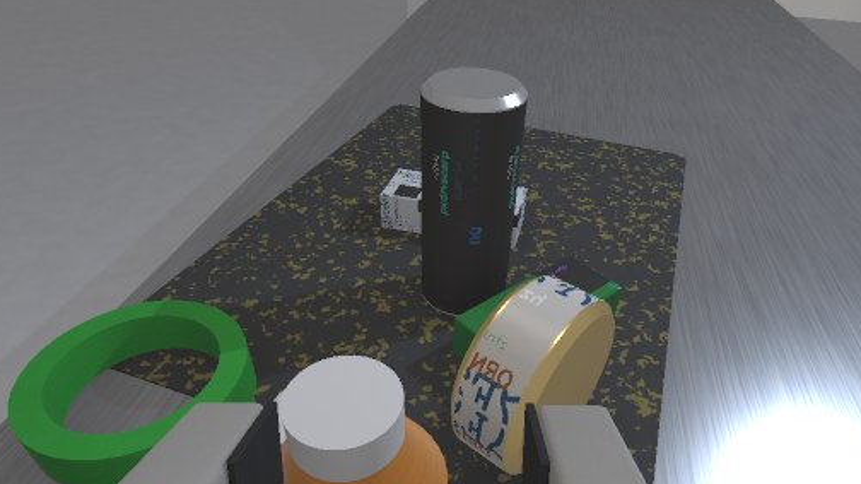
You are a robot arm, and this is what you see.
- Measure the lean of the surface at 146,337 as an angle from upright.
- approximately 0 deg
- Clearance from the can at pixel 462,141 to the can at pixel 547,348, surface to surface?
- approximately 2.0 inches
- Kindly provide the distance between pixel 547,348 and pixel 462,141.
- approximately 4.5 inches
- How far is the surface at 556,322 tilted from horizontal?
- approximately 11 deg
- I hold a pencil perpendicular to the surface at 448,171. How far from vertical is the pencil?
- approximately 90 deg
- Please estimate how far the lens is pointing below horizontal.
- approximately 34 deg
